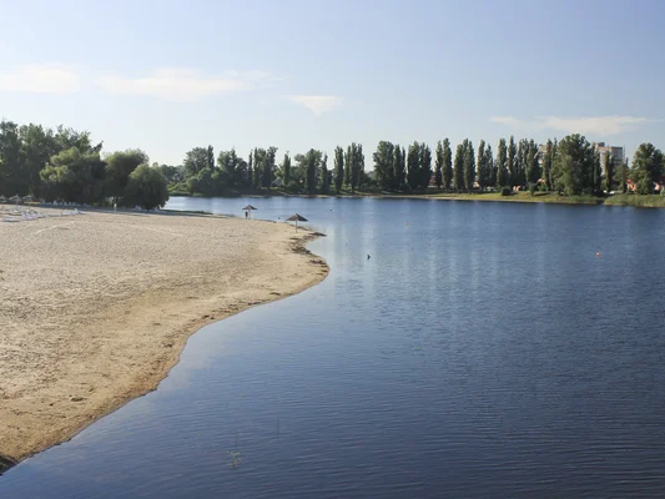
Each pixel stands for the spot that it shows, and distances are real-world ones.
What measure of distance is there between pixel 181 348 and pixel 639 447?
15.3 metres

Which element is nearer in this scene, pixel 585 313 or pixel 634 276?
pixel 585 313

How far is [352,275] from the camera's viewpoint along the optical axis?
156 feet

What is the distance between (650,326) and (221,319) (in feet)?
62.6

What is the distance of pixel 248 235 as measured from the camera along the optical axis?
233 ft

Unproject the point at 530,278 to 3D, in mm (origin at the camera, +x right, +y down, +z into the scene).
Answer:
(13400, 1982, 47436)

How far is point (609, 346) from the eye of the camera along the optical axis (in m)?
27.6

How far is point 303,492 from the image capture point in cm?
1478

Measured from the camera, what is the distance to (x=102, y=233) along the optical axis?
196ft

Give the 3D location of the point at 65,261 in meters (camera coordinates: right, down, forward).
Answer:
(-15.71, 0.70, 41.18)

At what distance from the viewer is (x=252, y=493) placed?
48.0ft

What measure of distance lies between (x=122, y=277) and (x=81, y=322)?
435 inches

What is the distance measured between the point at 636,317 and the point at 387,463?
21.9 m

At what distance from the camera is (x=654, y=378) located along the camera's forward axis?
23.1m

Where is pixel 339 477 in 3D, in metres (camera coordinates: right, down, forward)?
(0.16, 5.02, 15.47)

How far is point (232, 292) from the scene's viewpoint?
120ft

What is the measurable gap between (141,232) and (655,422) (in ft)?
173

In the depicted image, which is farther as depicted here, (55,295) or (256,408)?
(55,295)

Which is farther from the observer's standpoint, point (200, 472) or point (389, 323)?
point (389, 323)

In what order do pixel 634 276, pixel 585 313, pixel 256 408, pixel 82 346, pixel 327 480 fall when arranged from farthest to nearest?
pixel 634 276 > pixel 585 313 > pixel 82 346 > pixel 256 408 > pixel 327 480

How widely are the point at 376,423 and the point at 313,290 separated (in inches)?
863

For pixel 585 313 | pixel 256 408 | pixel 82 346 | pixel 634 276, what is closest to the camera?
pixel 256 408

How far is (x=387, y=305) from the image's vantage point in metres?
36.2
